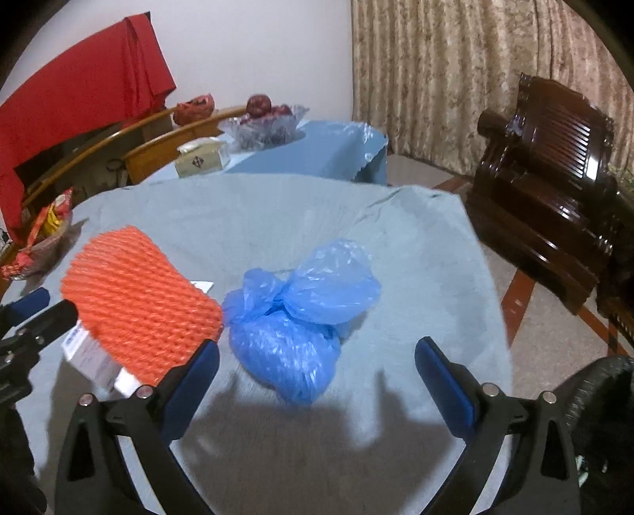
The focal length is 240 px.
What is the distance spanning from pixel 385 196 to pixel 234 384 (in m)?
0.284

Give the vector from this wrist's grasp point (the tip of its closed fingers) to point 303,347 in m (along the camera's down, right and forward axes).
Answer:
(0.006, -0.009, 0.001)

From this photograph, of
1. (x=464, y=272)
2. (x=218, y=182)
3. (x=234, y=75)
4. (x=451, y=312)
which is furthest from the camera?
(x=234, y=75)

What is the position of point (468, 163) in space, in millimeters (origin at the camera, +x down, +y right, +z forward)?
(-835, 1183, 1510)

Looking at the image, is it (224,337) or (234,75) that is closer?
(224,337)

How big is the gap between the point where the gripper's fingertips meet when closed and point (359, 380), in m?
0.052

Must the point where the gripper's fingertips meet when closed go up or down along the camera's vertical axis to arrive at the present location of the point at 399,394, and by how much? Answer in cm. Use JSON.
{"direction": "down", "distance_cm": 4.5}

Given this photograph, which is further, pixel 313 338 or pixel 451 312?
pixel 451 312

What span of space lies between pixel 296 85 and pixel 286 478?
7.107ft

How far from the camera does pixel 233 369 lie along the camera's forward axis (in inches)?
6.46

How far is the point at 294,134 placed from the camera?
0.610 meters

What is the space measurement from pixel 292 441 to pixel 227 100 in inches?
72.30

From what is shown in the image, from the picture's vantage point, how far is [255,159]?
0.516m

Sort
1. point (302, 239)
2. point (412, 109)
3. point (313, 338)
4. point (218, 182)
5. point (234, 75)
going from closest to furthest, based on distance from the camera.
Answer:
point (313, 338) < point (302, 239) < point (218, 182) < point (234, 75) < point (412, 109)

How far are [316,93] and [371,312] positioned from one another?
7.103 feet

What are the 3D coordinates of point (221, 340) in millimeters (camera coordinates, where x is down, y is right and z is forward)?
(57, -78, 182)

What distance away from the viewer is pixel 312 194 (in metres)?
0.337

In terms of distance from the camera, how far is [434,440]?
0.109 metres

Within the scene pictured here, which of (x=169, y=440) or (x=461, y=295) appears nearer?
(x=169, y=440)

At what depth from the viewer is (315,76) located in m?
1.585

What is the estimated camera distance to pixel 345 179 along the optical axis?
582mm

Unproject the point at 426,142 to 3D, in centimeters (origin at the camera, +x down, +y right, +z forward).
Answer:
(-106.1, 90.9, 168.2)

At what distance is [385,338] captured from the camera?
0.172 m

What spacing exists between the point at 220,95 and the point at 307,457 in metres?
1.838

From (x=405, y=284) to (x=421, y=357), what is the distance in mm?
113

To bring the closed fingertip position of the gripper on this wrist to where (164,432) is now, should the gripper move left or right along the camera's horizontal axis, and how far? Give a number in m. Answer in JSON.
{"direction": "left", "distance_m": 0.049}

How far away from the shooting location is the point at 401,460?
4.21 inches
